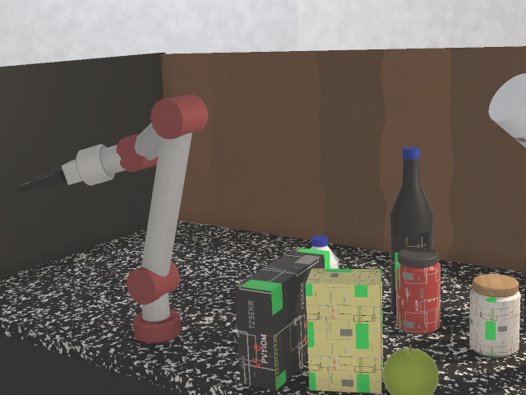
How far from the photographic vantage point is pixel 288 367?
1.154 meters

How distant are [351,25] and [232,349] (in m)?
2.437

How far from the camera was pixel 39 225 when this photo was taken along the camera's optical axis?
177.9 centimetres

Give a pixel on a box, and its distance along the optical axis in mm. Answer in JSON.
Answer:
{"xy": [275, 318], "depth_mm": 1108}

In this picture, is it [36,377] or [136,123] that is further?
[136,123]

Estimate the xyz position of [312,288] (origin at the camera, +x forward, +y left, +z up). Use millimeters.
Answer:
(1085, -71, -129)

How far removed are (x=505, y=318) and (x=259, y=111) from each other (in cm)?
90.5

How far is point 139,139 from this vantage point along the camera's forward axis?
4.357 feet

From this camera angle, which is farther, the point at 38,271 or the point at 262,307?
the point at 38,271

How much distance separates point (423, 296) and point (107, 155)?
1.996 ft

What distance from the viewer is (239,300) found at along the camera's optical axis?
1.121 meters

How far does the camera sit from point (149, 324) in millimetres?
1309

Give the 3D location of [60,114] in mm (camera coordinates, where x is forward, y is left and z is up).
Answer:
(1799, 477, 194)

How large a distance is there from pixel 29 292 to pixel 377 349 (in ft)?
2.742

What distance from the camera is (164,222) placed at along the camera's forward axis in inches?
49.80

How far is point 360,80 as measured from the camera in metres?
1.710

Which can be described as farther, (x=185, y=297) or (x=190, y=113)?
(x=185, y=297)

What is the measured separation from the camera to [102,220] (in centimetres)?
193.6
